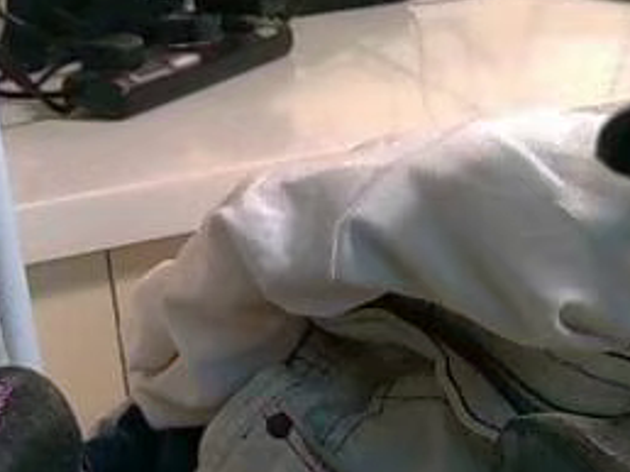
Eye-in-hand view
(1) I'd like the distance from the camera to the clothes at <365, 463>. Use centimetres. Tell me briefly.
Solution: 30.4cm.
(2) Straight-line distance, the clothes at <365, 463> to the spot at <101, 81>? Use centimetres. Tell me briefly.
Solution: 51.5cm or so.
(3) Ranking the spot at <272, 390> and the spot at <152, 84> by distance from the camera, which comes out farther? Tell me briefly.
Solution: Looks like the spot at <152, 84>.
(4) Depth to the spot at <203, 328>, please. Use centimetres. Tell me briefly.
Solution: Depth: 35.5cm.
